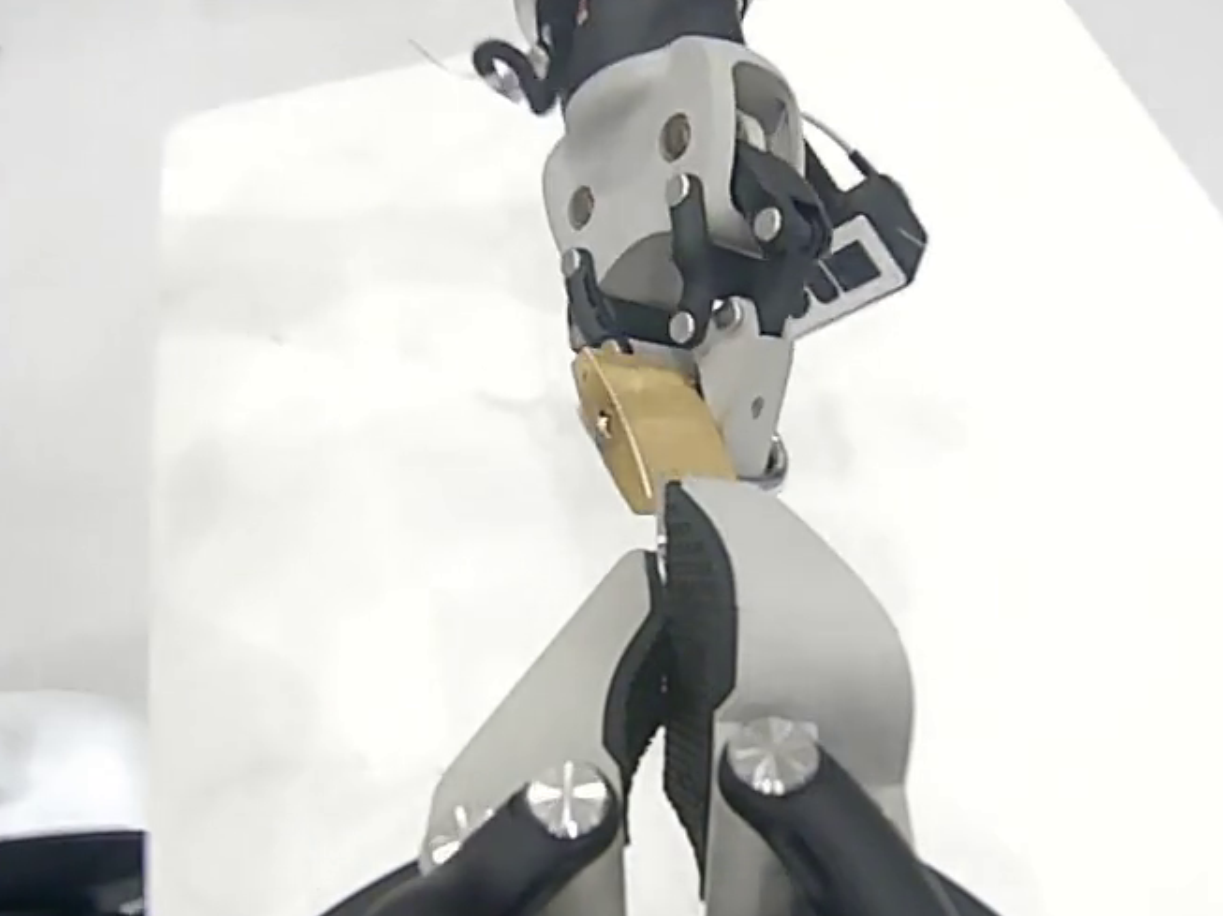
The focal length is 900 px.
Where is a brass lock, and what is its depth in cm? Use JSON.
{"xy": [647, 420], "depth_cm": 22.6}
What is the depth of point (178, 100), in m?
1.775
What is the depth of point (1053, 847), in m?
0.342
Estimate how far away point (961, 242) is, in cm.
49.0
